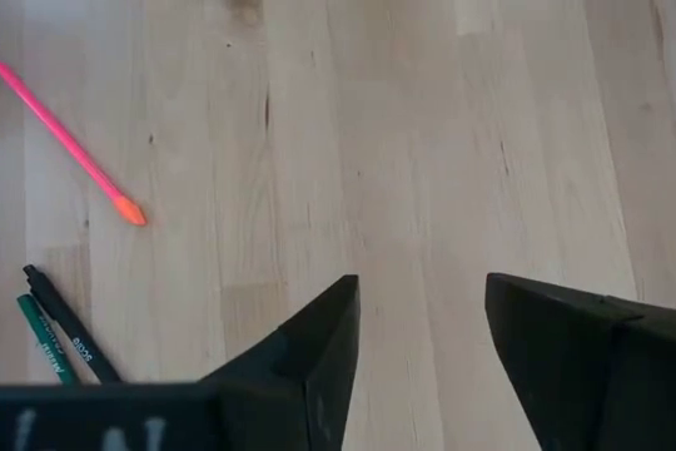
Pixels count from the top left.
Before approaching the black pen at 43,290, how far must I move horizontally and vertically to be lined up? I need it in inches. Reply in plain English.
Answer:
For a straight-on approach to the black pen at 43,290, shift the end effector 10.0 inches to the left and 3.5 inches down.
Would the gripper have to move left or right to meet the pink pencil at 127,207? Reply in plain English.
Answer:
With respect to the fingers, the pink pencil at 127,207 is located on the left.
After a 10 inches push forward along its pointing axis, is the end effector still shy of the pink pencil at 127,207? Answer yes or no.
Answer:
No
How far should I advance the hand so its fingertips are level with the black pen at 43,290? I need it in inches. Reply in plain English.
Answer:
Moving straight along its axis, the tool tip reaches the level of the black pen at 43,290 after 5.9 inches.
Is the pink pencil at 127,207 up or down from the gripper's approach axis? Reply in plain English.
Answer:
For pointing at the pink pencil at 127,207, the required vertical shift in the gripper frame is down.
